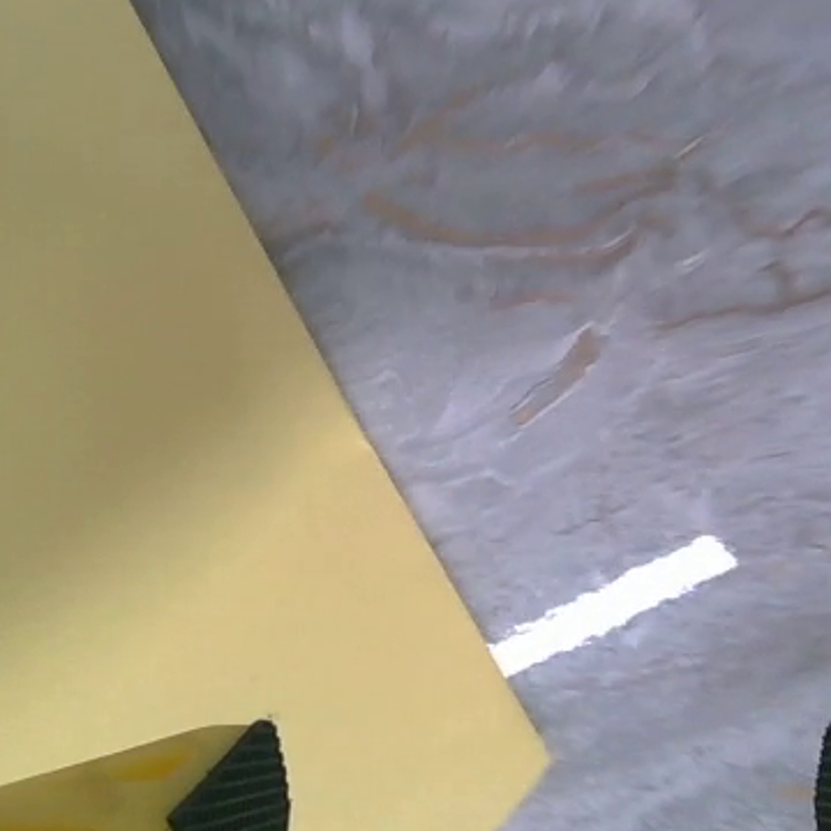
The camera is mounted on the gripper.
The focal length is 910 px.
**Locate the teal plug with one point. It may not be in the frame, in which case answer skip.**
skip

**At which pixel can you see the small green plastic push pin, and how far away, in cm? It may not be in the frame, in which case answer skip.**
skip

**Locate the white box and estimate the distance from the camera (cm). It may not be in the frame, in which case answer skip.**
skip

